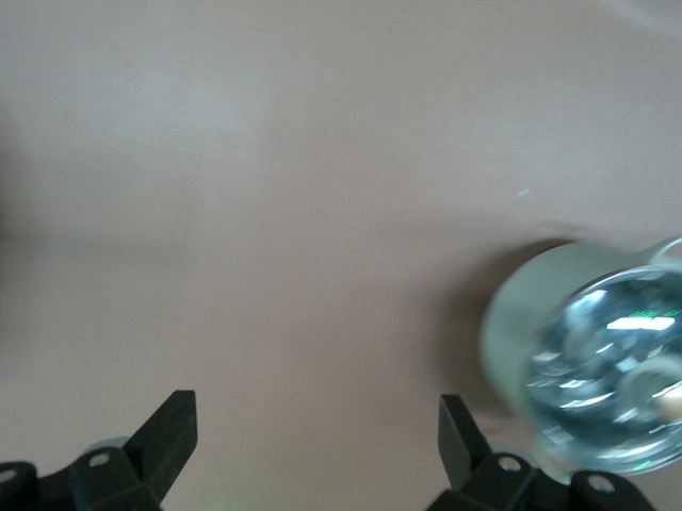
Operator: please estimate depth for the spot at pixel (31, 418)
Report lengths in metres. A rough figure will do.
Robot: 0.57 metres
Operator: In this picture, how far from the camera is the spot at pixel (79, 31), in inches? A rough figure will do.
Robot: 18 inches
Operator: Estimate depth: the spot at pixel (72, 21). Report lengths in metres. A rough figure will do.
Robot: 0.46 metres
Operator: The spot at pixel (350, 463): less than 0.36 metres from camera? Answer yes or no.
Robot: No
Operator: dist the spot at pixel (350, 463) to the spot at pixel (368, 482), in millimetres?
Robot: 44 millimetres
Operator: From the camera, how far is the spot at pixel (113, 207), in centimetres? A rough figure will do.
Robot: 51 centimetres
